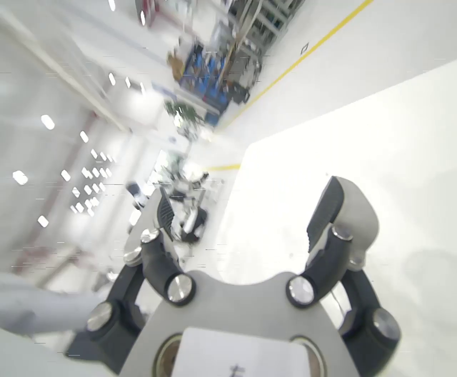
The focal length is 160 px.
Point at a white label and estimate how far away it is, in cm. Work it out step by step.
Pixel: (207, 352)
Edge pixels: (178, 352), (306, 352)
Size in the image = 306 − 178 = 128 px
Real size ≈ 3.4 cm
Depth = focal length × real size ÷ size in the image = 160 × 3.4 ÷ 128 = 4.2 cm
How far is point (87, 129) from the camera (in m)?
5.542
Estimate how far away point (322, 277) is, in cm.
6.2
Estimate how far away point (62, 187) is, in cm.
513.8
